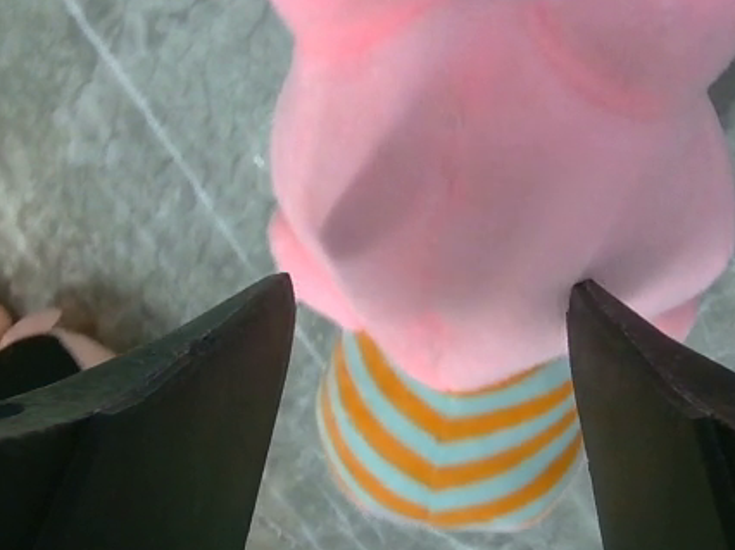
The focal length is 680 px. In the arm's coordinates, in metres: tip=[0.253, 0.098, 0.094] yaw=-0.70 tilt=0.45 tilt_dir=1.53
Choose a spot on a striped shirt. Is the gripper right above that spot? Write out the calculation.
Striped shirt: pixel (482, 461)
Where the gripper would land: (427, 296)
Gap right in the image ≈ 0.009 m
Gap up in the image ≈ -0.067 m
Image right, in the arm's axes = (cos(yaw), sin(yaw)) = (cos(-0.70), sin(-0.70)) = (0.765, -0.644)
Image up, in the arm's axes = (-sin(yaw), cos(yaw)) = (0.644, 0.765)
Move = gap right × image right + gap up × image up = 0.009 × (0.765, -0.644) + (-0.067) × (0.644, 0.765) = (-0.036, -0.057) m
Target = tip + move = (0.253, 0.098) + (-0.036, -0.057) = (0.217, 0.041) m
Distance to move = √((-0.036)² + (-0.057)²) = 0.067 m
Lined up (within 0.02 m)? 0.067 ≥ 0.02, so no
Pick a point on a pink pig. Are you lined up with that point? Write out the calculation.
Pink pig: pixel (490, 147)
Where the gripper would land: (427, 296)
Gap right in the image ≈ 0.013 m
Gap up in the image ≈ 0.036 m
Image right, in the arm's axes = (cos(yaw), sin(yaw)) = (cos(-0.70), sin(-0.70)) = (0.765, -0.644)
Image up, in the arm's axes = (-sin(yaw), cos(yaw)) = (0.644, 0.765)
Move = gap right × image right + gap up × image up = 0.013 × (0.765, -0.644) + 0.036 × (0.644, 0.765) = (0.033, 0.019) m
Target = tip + move = (0.253, 0.098) + (0.033, 0.019) = (0.286, 0.117) m
Distance to move = √(0.033² + 0.019²) = 0.038 m
Lined up (within 0.02 m)? 0.038 ≥ 0.02, so no
